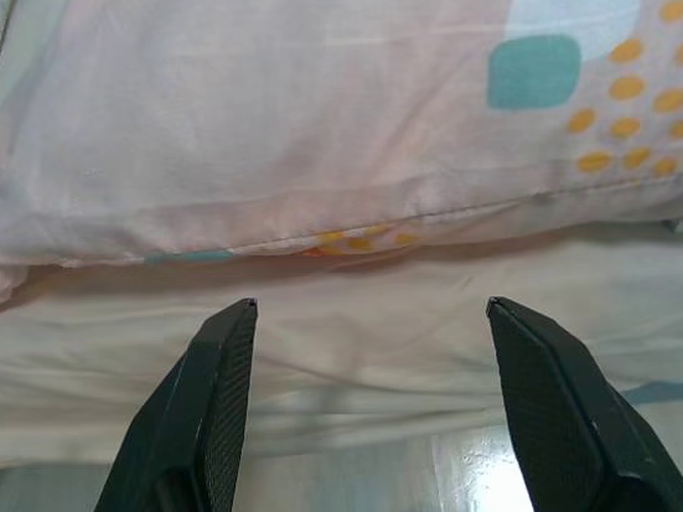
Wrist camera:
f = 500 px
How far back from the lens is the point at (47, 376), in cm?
It's about 26.6 centimeters away.

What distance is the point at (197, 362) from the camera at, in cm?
Its depth is about 8.3 centimeters.

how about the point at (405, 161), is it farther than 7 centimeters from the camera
Yes.

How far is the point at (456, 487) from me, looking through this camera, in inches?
Approximately 25.2 inches.

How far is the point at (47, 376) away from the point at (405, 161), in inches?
It comes to 9.0 inches.

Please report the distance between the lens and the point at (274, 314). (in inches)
About 9.6 inches.

